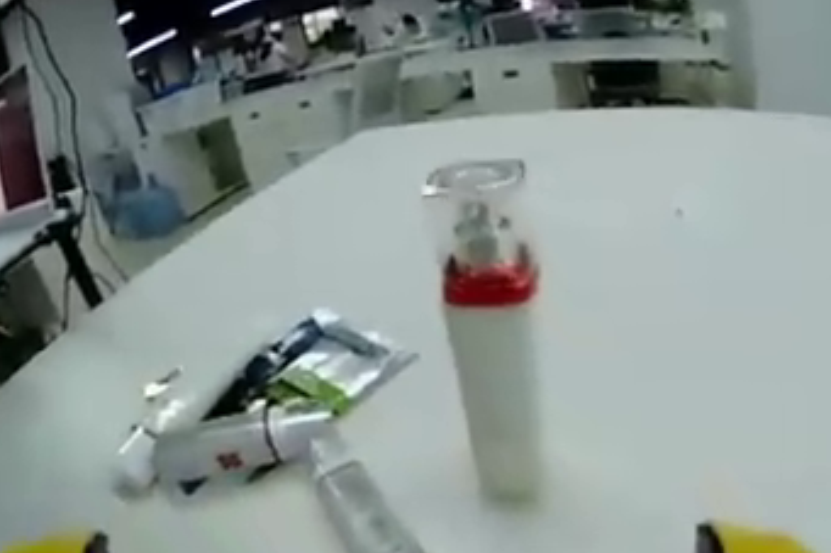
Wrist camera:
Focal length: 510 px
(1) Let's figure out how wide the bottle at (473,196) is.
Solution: about 1.4 inches
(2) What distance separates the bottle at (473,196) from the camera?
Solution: about 7.2 inches
